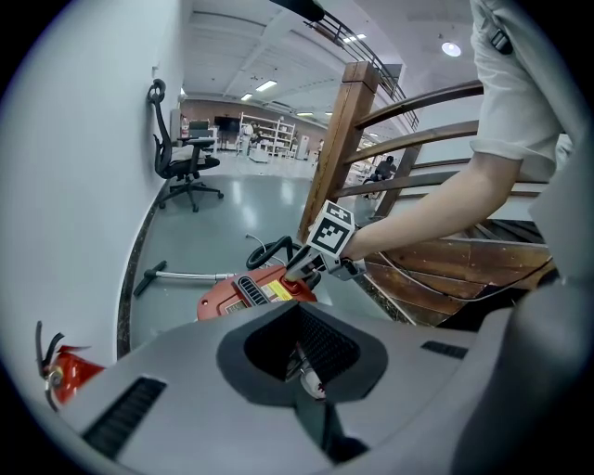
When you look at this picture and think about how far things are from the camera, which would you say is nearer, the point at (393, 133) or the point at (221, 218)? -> The point at (221, 218) sits closer.
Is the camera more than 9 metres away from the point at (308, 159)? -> No
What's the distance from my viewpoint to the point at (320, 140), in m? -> The camera is 5.24 metres from the point at (320, 140).
